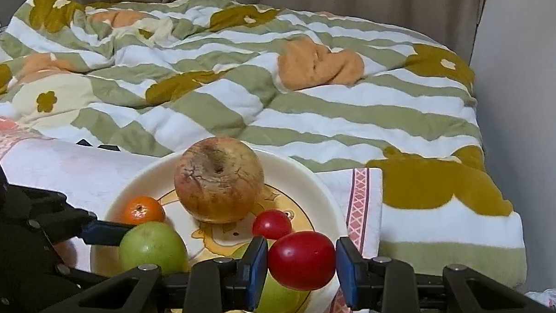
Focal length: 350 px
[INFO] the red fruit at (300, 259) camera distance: 0.14 metres
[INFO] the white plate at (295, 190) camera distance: 0.30 metres
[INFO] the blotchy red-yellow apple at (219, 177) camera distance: 0.25 metres
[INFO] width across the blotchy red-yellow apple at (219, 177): 0.07 metres
